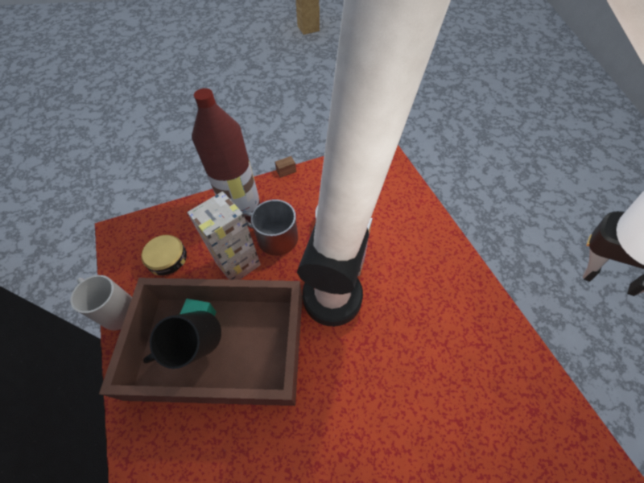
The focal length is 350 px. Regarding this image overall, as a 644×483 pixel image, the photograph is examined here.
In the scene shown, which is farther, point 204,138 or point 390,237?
point 390,237

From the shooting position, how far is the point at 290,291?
0.644 m

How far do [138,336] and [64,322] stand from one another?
0.655m

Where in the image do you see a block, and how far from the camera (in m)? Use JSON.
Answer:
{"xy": [285, 167], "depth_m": 0.847}

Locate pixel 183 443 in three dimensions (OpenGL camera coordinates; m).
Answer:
(-0.226, -0.330, -0.565)

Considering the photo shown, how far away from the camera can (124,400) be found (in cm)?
59.4

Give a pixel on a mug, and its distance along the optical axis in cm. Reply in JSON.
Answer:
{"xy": [182, 339], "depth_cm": 61.5}

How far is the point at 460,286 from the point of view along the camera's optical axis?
27.80 inches

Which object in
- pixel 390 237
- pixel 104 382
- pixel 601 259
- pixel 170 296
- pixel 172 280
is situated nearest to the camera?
pixel 601 259

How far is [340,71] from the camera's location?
26.3 cm

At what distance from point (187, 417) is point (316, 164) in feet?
2.041

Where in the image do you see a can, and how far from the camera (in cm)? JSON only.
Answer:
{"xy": [163, 255], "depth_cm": 71.3}

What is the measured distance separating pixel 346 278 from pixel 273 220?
0.343 meters

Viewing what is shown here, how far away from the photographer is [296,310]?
0.605 metres

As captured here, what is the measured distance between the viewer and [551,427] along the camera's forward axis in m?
0.571

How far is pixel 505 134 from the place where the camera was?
2.313m

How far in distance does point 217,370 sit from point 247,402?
0.087 meters

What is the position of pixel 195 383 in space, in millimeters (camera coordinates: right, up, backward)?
(-224, -251, -611)

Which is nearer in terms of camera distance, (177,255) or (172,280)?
(172,280)

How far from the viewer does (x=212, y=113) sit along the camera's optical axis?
1.859 ft
